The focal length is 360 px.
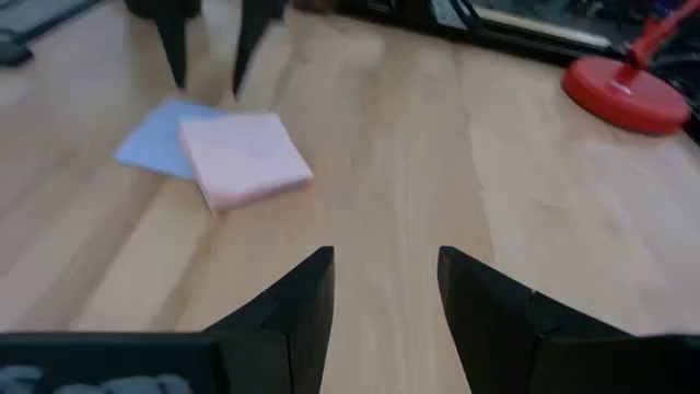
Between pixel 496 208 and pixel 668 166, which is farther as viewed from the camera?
pixel 668 166

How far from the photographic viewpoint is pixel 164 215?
0.735 ft

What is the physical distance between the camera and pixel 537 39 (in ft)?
1.72

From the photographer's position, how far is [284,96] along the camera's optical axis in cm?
33.5

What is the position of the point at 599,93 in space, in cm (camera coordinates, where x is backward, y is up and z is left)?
(-42.2, 12.7, -29.9)

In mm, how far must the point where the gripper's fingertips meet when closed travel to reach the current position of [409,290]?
120

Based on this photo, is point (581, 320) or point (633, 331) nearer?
point (581, 320)

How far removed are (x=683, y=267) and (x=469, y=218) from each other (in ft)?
0.58

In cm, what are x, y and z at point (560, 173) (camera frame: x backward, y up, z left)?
(-33.4, 2.4, -19.8)

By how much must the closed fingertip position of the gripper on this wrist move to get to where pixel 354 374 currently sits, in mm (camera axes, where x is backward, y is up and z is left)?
(-72, -72, 9)

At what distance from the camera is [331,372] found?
18.0 centimetres

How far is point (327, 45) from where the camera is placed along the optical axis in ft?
1.40

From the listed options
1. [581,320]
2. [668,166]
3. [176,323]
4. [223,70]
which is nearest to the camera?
[581,320]

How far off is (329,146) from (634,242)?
10.38 inches

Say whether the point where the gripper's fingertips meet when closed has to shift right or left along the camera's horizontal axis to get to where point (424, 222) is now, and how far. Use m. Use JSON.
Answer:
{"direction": "right", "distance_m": 0.043}

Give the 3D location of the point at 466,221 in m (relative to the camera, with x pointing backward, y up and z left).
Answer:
(-0.268, -0.017, -0.087)

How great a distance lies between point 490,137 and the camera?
35.3cm

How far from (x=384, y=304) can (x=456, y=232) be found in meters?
0.09

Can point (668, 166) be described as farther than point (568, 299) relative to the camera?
Yes

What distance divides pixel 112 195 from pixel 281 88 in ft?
0.59

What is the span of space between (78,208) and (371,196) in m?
0.19

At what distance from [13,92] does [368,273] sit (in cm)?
30.7

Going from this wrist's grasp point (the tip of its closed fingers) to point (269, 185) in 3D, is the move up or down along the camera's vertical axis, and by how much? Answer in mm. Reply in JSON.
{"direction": "up", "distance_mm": 28}

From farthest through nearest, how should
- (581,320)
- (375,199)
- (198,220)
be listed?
1. (375,199)
2. (198,220)
3. (581,320)

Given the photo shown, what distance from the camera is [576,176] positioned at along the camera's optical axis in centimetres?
33.5

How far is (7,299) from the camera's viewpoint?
0.17 metres

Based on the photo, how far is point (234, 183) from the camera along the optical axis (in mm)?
236
